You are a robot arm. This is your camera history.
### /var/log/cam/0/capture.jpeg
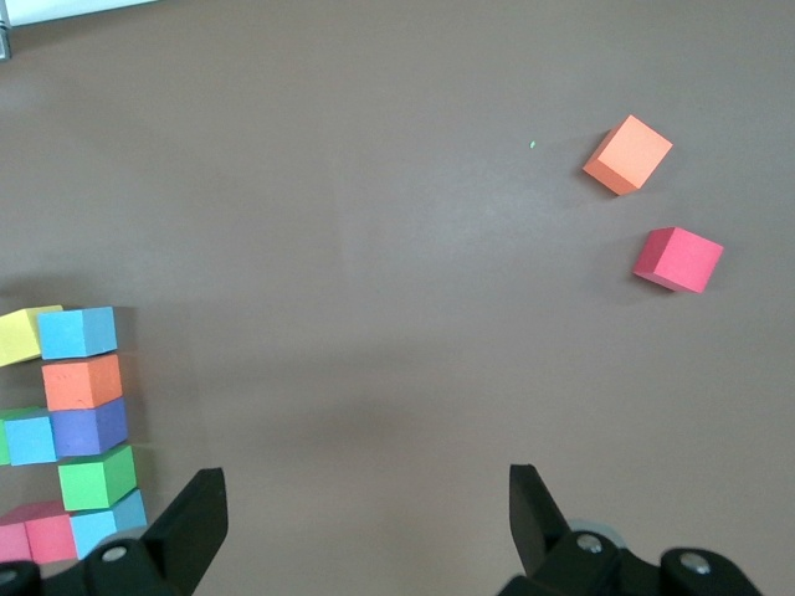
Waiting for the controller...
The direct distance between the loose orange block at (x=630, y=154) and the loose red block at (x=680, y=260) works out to 5.4 inches.
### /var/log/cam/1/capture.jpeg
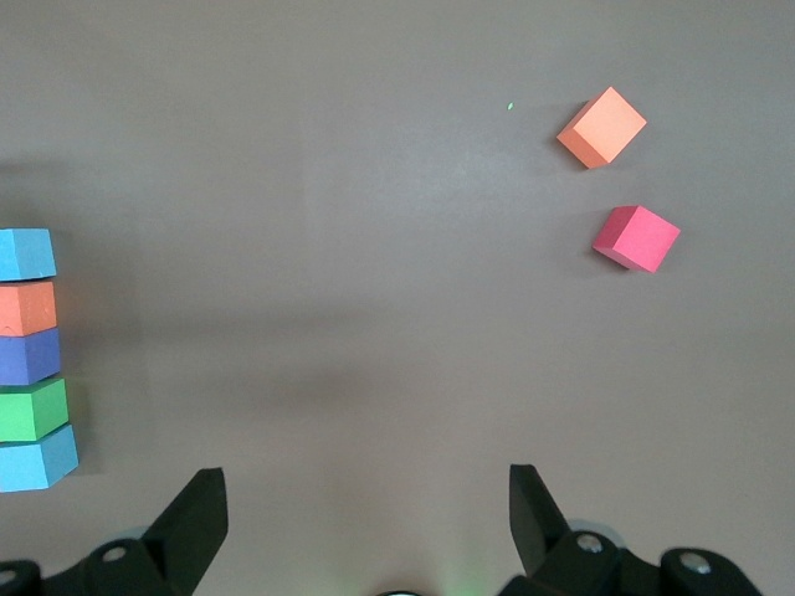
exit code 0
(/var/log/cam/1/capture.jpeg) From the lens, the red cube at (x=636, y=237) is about 22.5 inches away.
